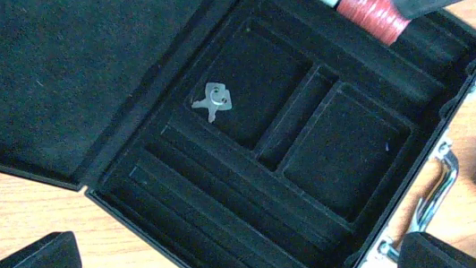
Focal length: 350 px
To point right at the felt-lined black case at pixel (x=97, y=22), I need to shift 8.6 cm to the left and 4.0 cm up.
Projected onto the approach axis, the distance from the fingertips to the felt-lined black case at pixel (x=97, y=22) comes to 14.6 cm.
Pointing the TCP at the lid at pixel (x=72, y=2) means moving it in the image up.
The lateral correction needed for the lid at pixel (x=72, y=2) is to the left.
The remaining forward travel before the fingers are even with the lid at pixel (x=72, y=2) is 12.9 cm.
